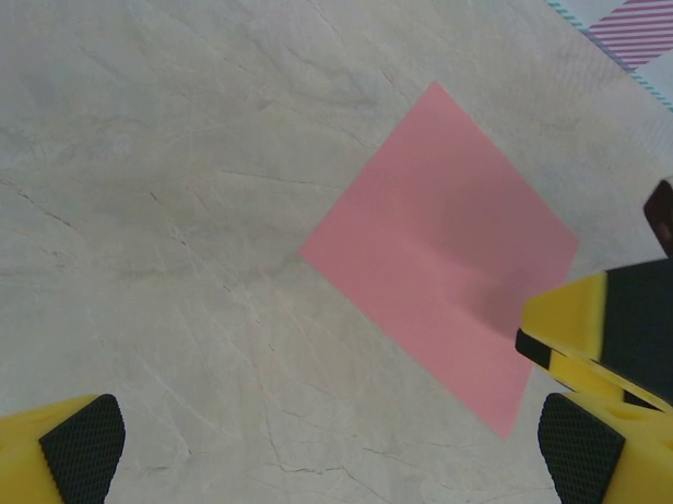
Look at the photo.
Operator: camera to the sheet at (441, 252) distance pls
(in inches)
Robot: It's about 11.7 in away.
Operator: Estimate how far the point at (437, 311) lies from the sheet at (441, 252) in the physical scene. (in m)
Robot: approx 0.042 m
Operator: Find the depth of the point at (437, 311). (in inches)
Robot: I'd say 11.2 in.
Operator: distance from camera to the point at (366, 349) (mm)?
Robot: Around 254 mm.
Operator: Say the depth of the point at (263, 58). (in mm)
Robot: Looks like 265 mm.
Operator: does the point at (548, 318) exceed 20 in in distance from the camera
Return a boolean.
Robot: false
